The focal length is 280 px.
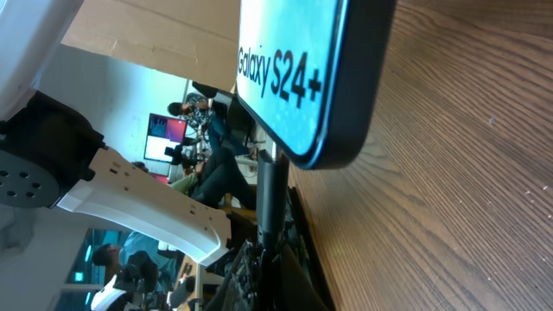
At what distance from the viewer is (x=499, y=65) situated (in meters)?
0.242

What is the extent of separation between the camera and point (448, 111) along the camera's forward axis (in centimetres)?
28.2

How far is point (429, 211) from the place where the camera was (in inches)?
10.95

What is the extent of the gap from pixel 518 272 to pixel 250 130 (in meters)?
3.426

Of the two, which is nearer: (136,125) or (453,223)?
(453,223)

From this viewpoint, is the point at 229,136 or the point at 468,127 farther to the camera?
the point at 229,136

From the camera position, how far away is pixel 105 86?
11.882 ft

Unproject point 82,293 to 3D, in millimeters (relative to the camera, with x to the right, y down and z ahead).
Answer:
(-2519, 1825, 3646)

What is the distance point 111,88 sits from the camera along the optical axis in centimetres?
363.9

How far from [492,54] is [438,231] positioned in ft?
0.555

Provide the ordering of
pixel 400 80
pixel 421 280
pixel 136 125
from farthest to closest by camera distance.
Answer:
pixel 136 125
pixel 400 80
pixel 421 280

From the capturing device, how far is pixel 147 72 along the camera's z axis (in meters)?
3.665

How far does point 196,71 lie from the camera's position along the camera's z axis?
816 mm

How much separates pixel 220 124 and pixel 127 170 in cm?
321.5

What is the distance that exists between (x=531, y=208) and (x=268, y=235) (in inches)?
8.85

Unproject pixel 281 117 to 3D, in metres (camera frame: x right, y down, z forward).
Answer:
(0.001, -0.008, 0.058)

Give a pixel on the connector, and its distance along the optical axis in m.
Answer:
[270, 185], 0.077 m

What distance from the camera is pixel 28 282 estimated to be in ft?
11.405
